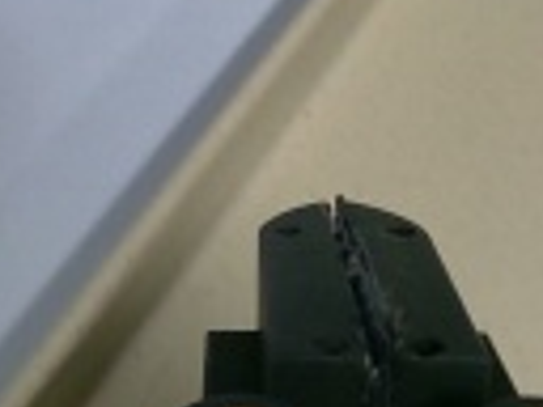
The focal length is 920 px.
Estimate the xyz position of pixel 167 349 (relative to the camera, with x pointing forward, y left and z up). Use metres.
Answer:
(0.127, 0.014, -0.020)

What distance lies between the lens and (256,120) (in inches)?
5.54

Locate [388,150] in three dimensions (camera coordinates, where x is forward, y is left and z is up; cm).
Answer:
(15.3, -1.9, 0.9)

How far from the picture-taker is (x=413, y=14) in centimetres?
16.9

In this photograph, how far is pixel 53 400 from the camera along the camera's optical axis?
0.377 ft

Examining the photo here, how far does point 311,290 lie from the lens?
88mm

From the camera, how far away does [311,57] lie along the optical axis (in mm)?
150

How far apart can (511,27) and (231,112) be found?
6.6cm

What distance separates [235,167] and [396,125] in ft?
0.107

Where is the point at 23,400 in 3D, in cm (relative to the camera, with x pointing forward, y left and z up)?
(11.1, 3.0, -2.4)

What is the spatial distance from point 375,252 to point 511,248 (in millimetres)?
64

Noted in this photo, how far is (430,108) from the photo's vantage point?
160mm

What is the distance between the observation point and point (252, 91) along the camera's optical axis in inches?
5.47

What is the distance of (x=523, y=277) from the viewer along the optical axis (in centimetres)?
14.8

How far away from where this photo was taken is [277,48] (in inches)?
5.63

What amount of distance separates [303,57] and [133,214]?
3.7 cm

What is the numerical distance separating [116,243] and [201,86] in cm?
3.3
